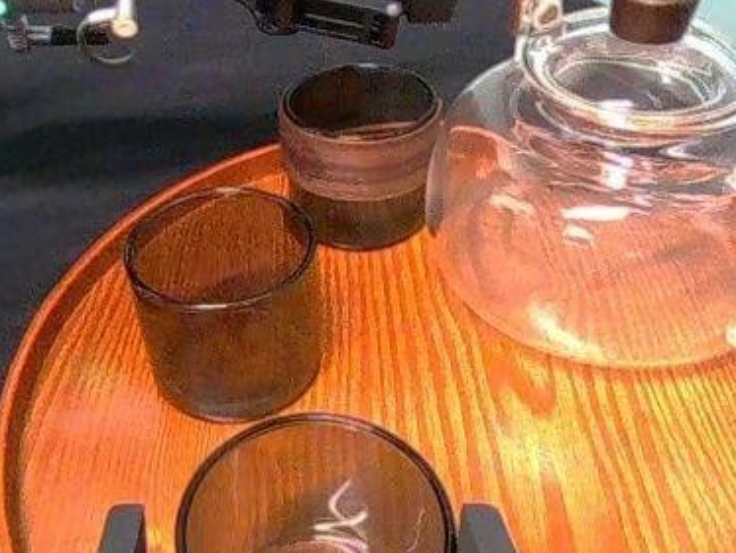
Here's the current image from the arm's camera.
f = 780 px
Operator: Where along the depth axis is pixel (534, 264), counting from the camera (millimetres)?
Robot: 275 millimetres
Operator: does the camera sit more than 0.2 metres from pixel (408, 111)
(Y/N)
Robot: Y
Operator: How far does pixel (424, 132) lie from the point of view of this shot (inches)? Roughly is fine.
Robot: 13 inches
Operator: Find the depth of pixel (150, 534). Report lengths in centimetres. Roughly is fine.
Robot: 24 centimetres
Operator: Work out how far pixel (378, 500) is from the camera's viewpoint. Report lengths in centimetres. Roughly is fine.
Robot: 21 centimetres
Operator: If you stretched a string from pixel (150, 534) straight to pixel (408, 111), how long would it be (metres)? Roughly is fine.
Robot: 0.22 metres
